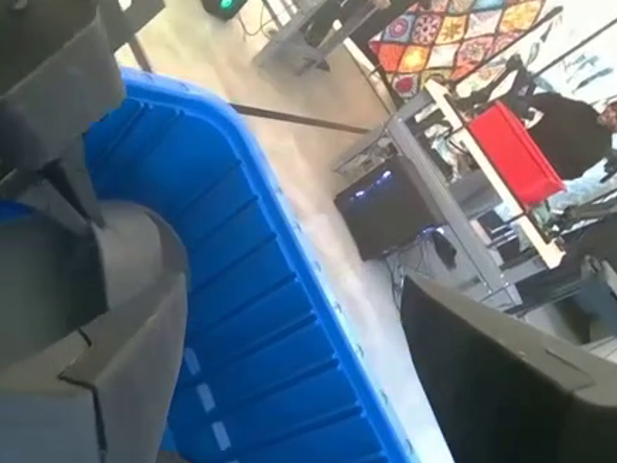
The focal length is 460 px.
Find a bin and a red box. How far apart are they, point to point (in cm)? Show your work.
Bin: pixel (278, 415), depth: about 33.1 cm
Red box: pixel (497, 129), depth: about 251.2 cm
Offset across the image: about 152.6 cm
Depth offset = 251.2 - 33.1 = 218.1 cm
Straight-line distance = sqrt(offset across the image^2 + depth offset^2) = sqrt(152.6^2 + 218.1^2) = 266.2 cm
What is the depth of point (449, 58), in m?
4.854
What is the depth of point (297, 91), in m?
3.478
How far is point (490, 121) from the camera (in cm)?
253.1
